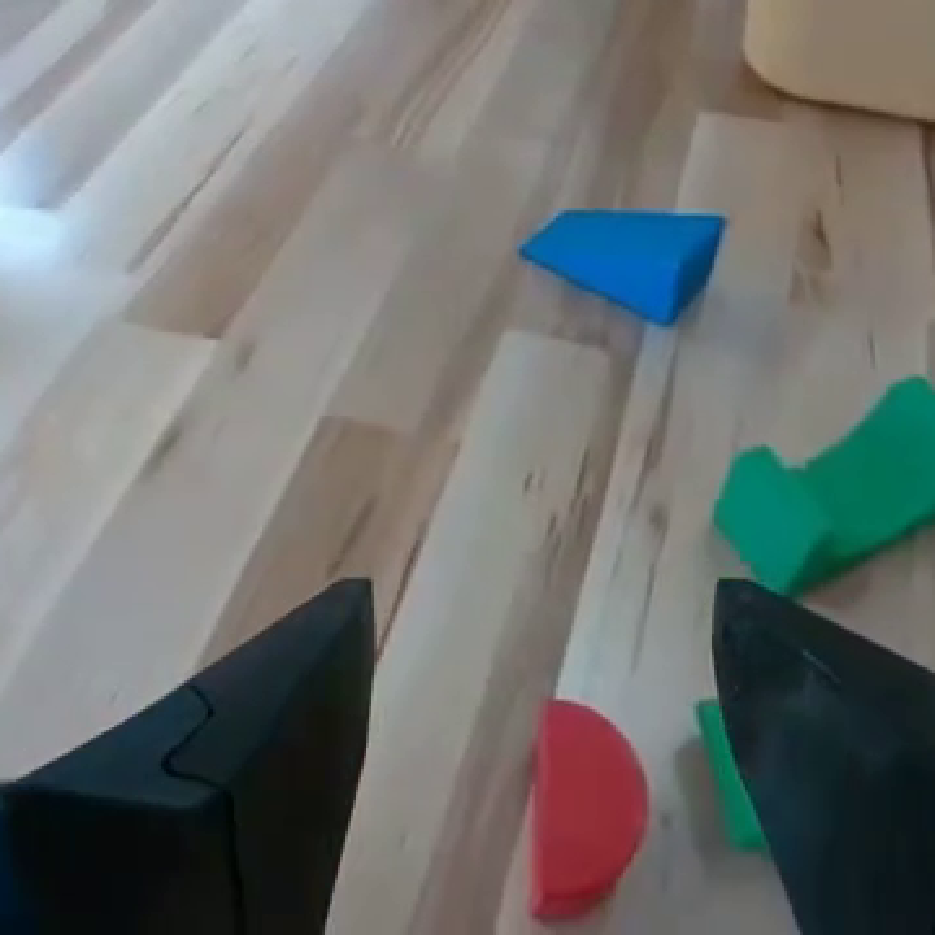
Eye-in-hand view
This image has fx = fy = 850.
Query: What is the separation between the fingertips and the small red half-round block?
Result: 2.6 in
